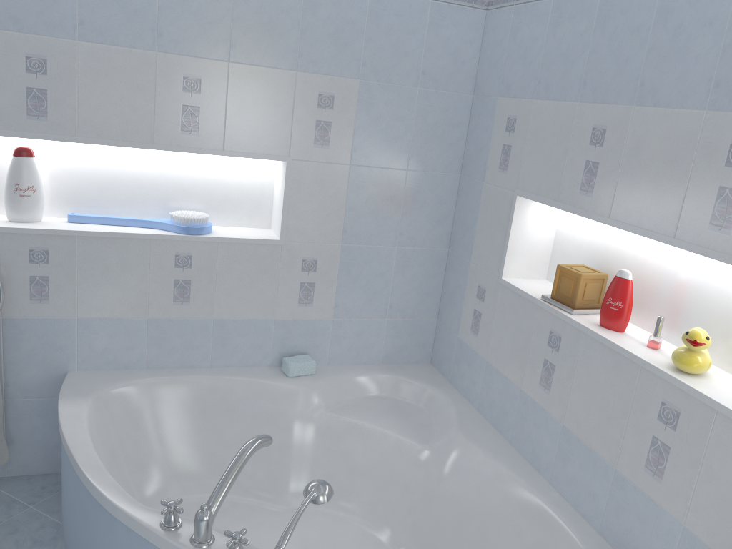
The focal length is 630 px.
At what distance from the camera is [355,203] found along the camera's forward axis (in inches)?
104

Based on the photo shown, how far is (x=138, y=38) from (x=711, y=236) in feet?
6.25

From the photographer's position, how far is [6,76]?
212 cm

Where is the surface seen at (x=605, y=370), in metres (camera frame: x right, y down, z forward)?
(0.70, 0.28, 1.86)

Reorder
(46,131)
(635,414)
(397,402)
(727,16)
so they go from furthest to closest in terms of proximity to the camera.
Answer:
1. (397,402)
2. (46,131)
3. (635,414)
4. (727,16)

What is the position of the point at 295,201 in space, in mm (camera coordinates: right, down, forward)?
(-283, -292, 2548)

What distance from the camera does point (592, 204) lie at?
76.2 inches

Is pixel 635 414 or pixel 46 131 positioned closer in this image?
pixel 635 414

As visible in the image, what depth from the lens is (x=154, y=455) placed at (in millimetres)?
2453

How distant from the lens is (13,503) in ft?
7.71

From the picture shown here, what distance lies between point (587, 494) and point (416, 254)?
123 centimetres

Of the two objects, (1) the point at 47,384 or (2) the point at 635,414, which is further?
(1) the point at 47,384

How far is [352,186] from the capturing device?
261 cm

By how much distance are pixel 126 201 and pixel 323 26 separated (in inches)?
40.7

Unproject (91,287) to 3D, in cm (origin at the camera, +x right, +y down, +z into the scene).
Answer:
(-104, 5, 239)

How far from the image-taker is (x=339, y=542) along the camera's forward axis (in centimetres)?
233

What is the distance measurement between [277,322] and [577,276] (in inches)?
48.9

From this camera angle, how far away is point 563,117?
2.08 meters

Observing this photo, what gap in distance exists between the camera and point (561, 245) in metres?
2.38

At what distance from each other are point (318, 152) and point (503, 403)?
121 centimetres

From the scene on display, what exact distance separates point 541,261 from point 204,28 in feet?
4.96

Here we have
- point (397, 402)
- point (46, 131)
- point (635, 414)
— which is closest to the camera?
point (635, 414)

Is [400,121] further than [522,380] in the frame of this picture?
Yes
